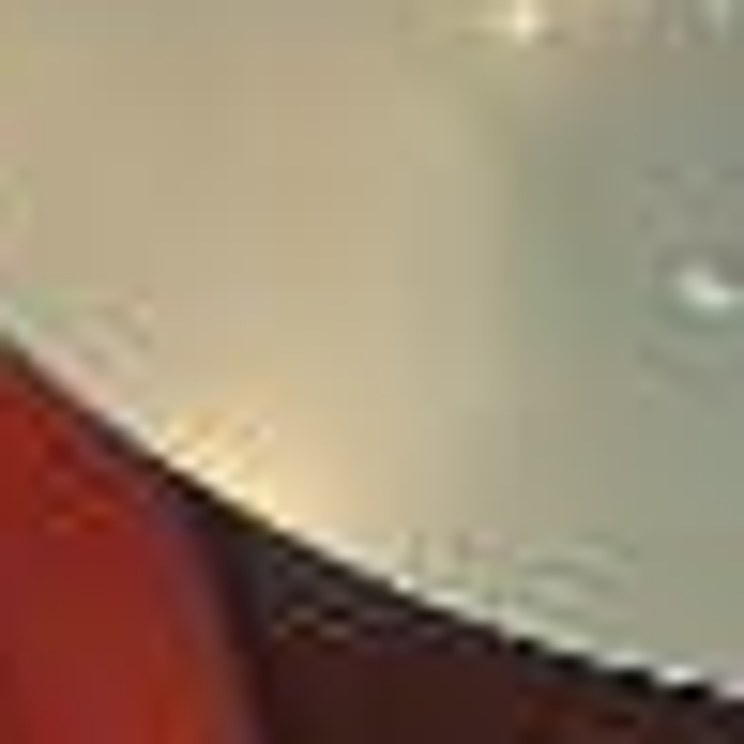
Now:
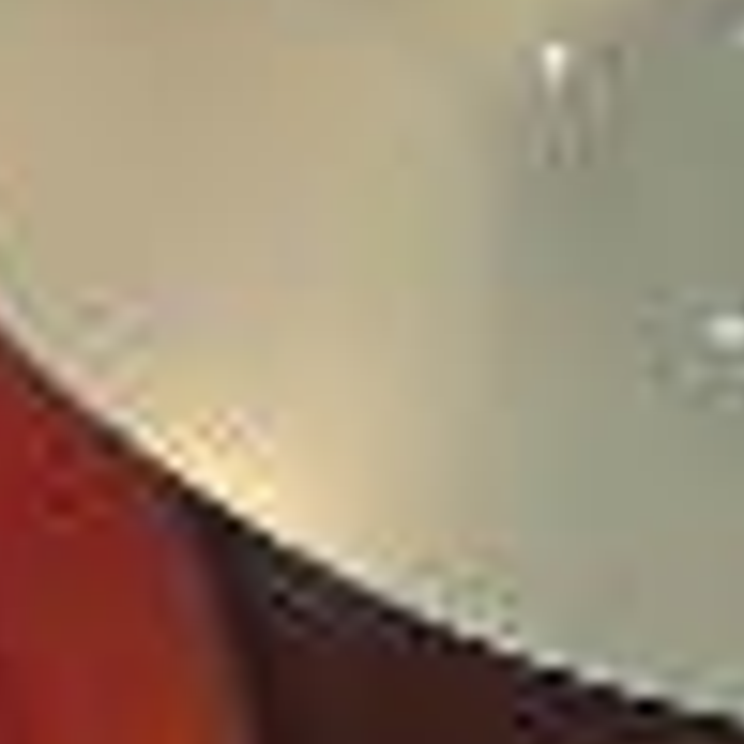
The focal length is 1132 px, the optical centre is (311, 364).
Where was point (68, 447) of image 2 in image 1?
[68, 448]
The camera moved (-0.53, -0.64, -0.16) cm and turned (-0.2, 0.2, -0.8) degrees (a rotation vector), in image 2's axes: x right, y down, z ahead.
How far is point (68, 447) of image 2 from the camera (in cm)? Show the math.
In image 1: (68, 448)
Lens distortion: small
With the camera's turn undone = (68, 448) rotated by (0.2, -0.2, 0.8) degrees = (63, 441)
Disparity in y = 441 - 447 = -6 px, too small to triangulate
Depth by eye ≈ 100.8 cm
